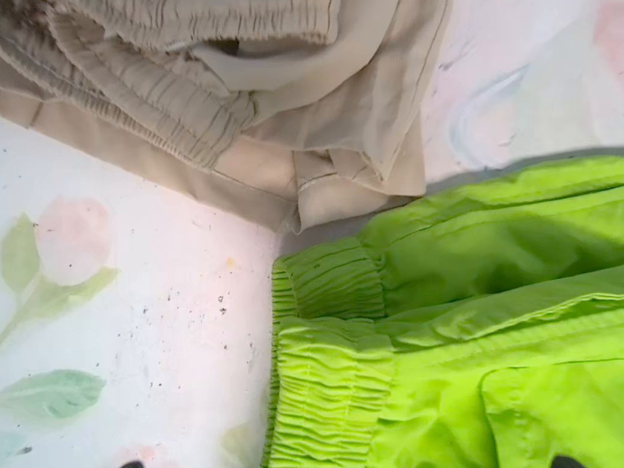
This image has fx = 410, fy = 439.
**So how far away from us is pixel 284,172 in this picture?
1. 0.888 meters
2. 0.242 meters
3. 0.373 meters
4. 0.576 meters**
2. 0.242 meters

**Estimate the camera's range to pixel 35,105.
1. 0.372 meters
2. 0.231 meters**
2. 0.231 meters

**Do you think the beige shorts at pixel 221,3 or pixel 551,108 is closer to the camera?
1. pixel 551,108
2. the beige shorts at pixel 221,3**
2. the beige shorts at pixel 221,3

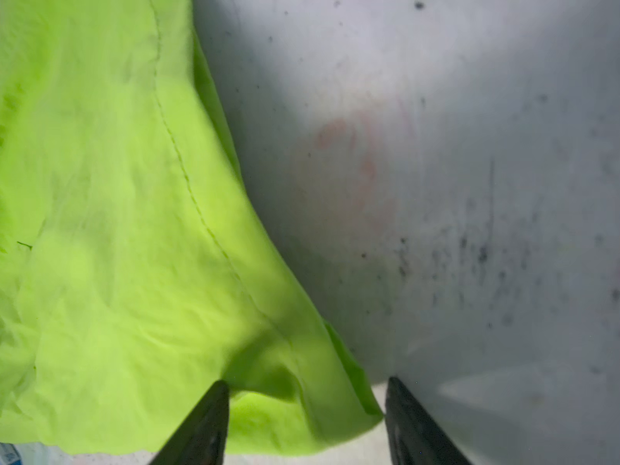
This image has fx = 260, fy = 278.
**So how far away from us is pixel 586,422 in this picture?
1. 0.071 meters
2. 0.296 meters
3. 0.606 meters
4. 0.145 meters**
1. 0.071 meters

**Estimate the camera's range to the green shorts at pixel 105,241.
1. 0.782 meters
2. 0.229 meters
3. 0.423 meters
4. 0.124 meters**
4. 0.124 meters

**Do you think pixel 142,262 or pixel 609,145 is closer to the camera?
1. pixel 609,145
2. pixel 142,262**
1. pixel 609,145

